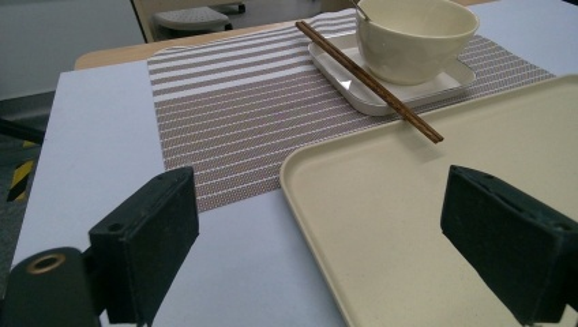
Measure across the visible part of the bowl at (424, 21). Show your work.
Real size ≈ 10.0 cm
Opposite edges: (357, 42), (466, 42)
Size in the image = 466 − 357 = 109 px
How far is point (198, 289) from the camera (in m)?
0.173
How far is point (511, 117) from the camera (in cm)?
28.6
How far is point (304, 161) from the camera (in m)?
0.237
